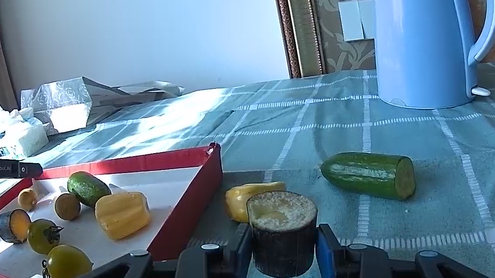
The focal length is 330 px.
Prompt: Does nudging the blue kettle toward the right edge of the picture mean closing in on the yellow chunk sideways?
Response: No

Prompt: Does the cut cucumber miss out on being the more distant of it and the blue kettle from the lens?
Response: Yes

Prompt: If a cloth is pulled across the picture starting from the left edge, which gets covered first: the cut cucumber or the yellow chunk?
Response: The yellow chunk

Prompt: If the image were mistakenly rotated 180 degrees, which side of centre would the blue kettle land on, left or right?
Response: Left

